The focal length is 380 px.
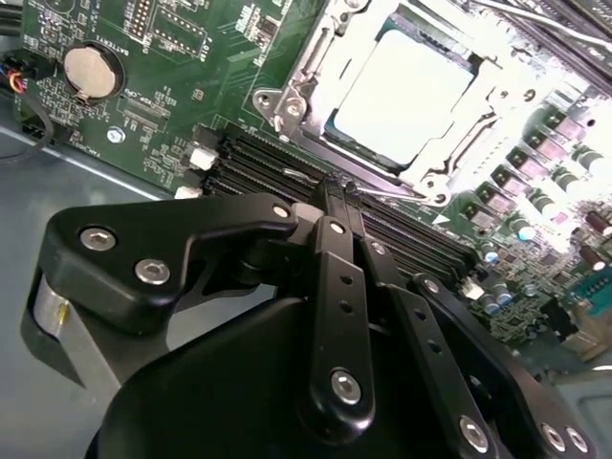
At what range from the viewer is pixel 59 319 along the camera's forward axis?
0.239 feet

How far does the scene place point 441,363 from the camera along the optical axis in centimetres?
7.8

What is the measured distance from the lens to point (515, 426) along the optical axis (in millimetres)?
81

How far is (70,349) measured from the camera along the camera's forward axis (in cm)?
7.2

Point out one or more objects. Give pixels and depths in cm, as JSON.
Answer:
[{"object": "cpu cover", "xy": [350, 39], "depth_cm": 13.9}]

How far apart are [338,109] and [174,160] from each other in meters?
0.080

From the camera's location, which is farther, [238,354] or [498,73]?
[498,73]

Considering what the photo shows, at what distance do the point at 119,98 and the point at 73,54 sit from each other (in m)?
0.022

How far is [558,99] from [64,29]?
20.1cm

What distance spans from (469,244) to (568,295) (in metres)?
0.072

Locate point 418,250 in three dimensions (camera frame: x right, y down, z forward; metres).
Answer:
(0.059, 0.012, 0.197)

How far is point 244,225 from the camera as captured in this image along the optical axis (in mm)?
99

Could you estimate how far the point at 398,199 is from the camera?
183 millimetres

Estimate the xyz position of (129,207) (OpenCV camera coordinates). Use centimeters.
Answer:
(-3.9, -0.4, 8.4)

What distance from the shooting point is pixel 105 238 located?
7.3 cm

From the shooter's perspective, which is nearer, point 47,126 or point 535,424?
point 535,424

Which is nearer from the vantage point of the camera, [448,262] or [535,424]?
[535,424]

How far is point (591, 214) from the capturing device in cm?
18.2
